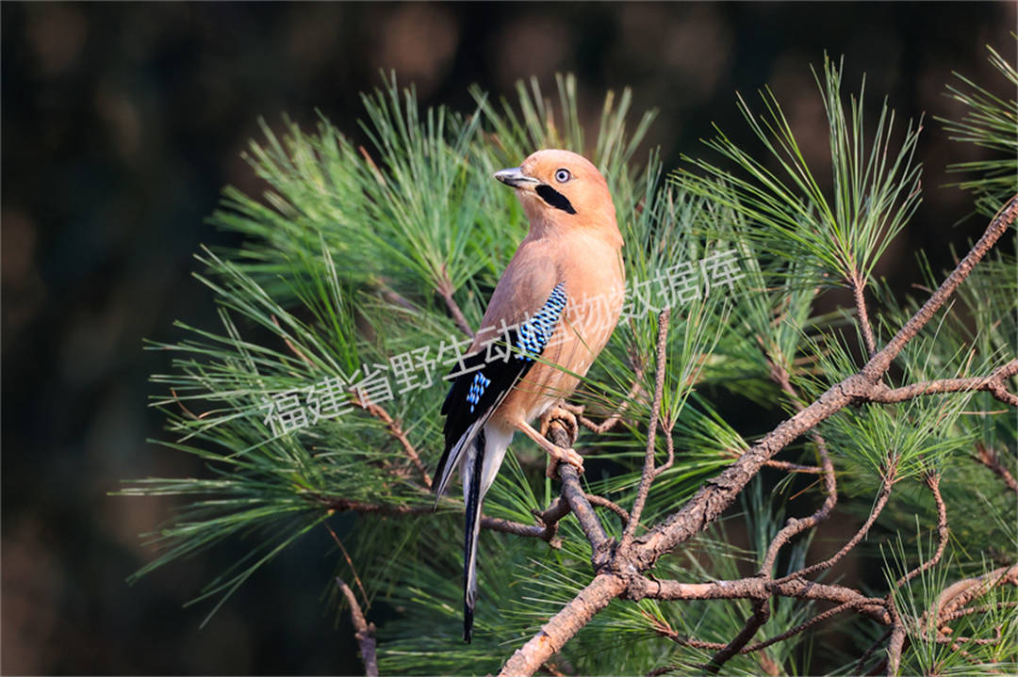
Prompt: Work out how far the bird is from the camera's viewpoint. Roughly is fine.
Response: approx. 91 cm

Prompt: the depth at the spot at column 387, row 533? Roughly is fine.
Response: approx. 99 cm

Prompt: Find the distance between the spot at column 413, row 459 and the camera. Roughly is fine.
Response: approx. 92 cm

Prompt: What's the z-distance of the spot at column 401, row 475 from the camera? Roughly is fine.
Response: approx. 91 cm

Prompt: Quick sanity check: the spot at column 287, row 415 more than 60 cm out from the camera?
Response: yep

Prompt: How far from the spot at column 413, row 459 is the bird at column 537, row 332? Roughly is fine.
Response: approx. 11 cm

